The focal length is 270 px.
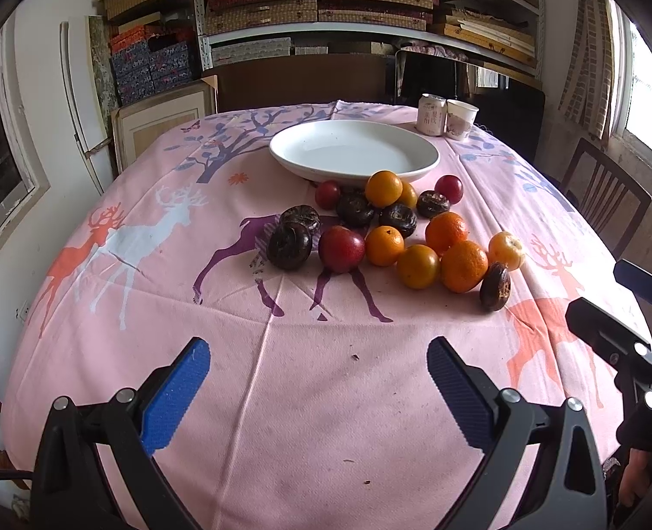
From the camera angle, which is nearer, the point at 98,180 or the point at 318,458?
the point at 318,458

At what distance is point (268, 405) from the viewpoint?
153mm

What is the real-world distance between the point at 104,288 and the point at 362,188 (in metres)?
0.32

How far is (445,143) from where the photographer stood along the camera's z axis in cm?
47.7

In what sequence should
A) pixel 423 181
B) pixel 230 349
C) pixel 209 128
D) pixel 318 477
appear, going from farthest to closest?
pixel 209 128 → pixel 423 181 → pixel 230 349 → pixel 318 477

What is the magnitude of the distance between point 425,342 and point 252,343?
12.9cm

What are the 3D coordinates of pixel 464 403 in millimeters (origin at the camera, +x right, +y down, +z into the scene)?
(48, 47, 74)

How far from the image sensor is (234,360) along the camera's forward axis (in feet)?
0.58

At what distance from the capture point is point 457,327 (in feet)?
0.63

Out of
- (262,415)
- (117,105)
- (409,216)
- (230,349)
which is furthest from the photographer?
(117,105)

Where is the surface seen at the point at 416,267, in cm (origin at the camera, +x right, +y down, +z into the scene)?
(7.3, 0.2, 20.7)

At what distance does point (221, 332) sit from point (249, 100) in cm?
127.1

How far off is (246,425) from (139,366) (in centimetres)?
10.5

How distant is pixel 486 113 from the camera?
1125 mm

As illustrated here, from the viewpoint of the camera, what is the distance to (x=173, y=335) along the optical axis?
0.621 ft

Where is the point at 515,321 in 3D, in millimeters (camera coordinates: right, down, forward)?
(172, 51, 192)

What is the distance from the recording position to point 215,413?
0.15 meters

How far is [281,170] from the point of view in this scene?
37.1 centimetres

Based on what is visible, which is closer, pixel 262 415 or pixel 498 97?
pixel 262 415

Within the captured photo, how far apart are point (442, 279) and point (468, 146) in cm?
41.7

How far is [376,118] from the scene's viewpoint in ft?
1.85

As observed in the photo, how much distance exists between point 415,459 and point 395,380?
5.8cm

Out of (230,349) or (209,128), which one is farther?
(209,128)
